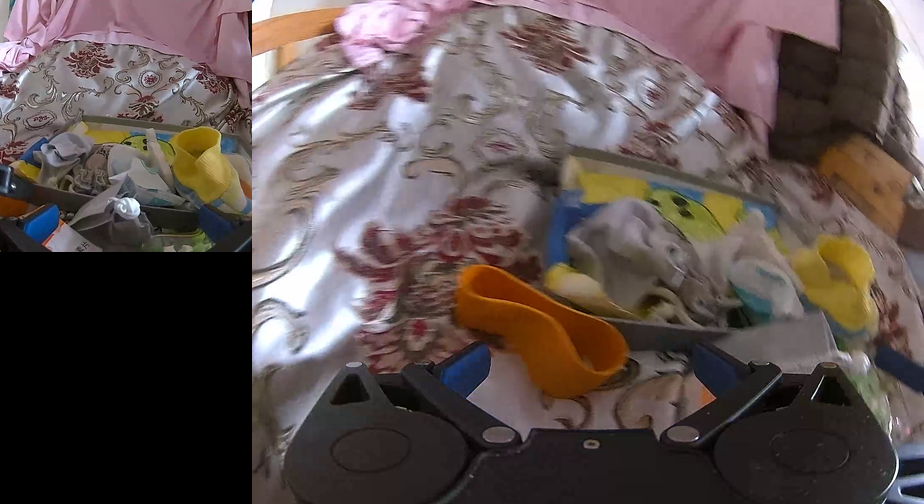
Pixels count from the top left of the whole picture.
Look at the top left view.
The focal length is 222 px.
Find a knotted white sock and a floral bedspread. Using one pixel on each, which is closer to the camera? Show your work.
Knotted white sock: pixel (126, 208), depth: about 14.6 cm
Floral bedspread: pixel (96, 84), depth: about 54.7 cm
Depths: 14.6 < 54.7
Answer: knotted white sock
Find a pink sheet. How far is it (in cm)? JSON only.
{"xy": [141, 4], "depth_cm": 80.9}
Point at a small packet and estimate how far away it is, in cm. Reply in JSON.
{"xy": [73, 246], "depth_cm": 17.8}
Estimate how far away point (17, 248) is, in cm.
6.5
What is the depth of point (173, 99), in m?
0.52
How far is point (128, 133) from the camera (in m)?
0.46
